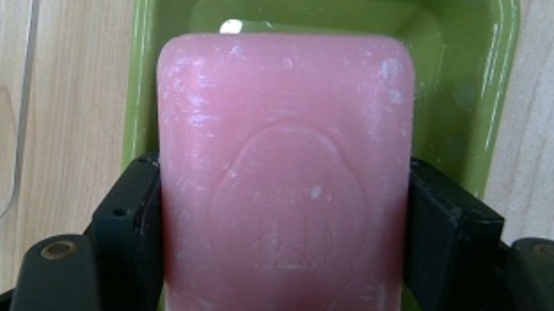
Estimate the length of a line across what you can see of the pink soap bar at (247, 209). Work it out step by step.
Actual size ≈ 4.7 cm
Endpoints: (162, 209), (405, 209)
Apparent size = 405 - 162 = 243 px
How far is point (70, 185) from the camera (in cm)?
14.9
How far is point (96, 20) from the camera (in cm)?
13.9
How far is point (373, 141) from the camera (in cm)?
6.9
